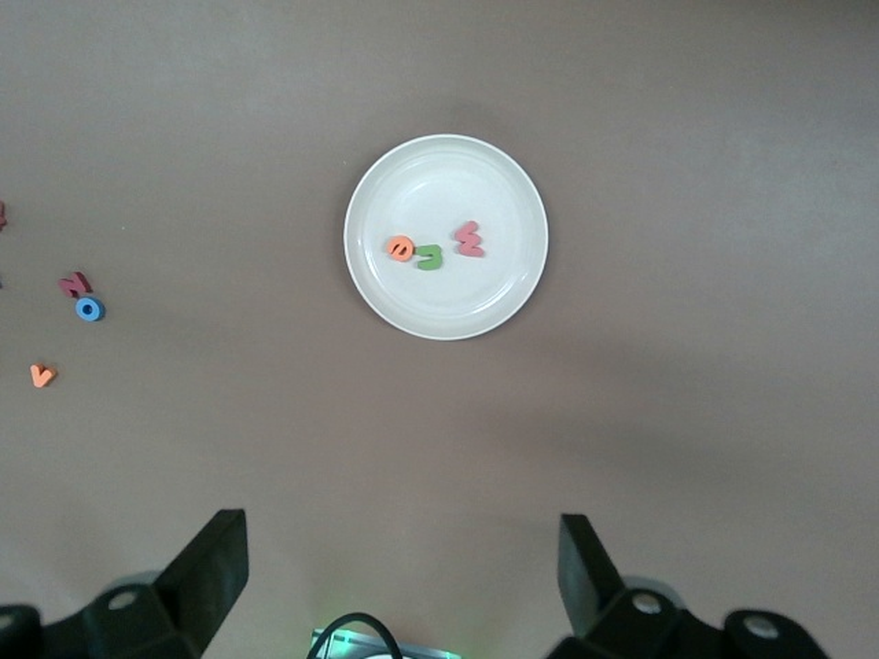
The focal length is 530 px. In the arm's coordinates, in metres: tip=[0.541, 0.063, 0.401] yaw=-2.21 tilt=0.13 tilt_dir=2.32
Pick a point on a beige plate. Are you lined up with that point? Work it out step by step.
Beige plate: at (507, 295)
Spot straight below the gripper: (437, 297)
Gap right in the image ~ 0.070 m
Gap up in the image ~ 0.002 m
Image right, in the arm's axes = (cos(yaw), sin(yaw)) = (cos(-2.21), sin(-2.21)) = (-0.597, -0.803)
Image up, in the arm's axes = (-sin(yaw), cos(yaw)) = (0.803, -0.597)
Move = gap right * image right + gap up * image up = 0.070 * (-0.597, -0.803) + 0.002 * (0.803, -0.597) = (-0.040, -0.057) m
New position = tip + move = (0.541, 0.063) + (-0.040, -0.057) = (0.501, 0.006) m
Distance to move = sqrt((-0.040)**2 + (-0.057)**2) = 0.070 m
Lined up (within 0.02 m)? 0.070 >= 0.02, so no
